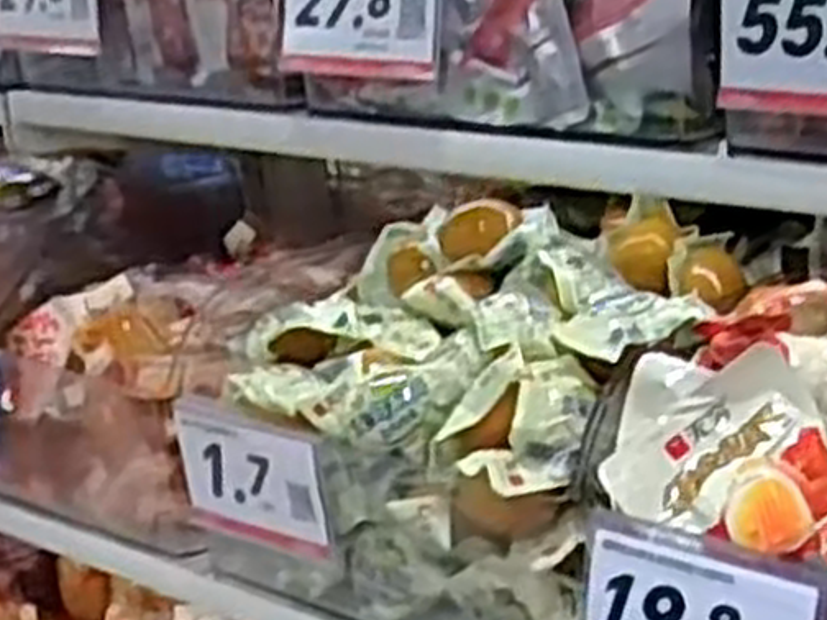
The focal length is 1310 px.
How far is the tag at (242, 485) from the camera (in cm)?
63.5
